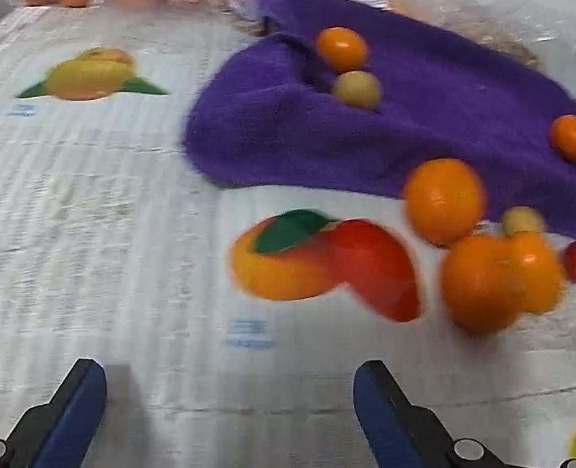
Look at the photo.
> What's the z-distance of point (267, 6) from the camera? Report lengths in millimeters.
About 260 millimeters
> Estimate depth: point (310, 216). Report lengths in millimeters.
About 181 millimeters
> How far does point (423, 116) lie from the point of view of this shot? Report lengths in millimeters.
About 262 millimeters
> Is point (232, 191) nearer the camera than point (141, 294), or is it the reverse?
Point (141, 294)
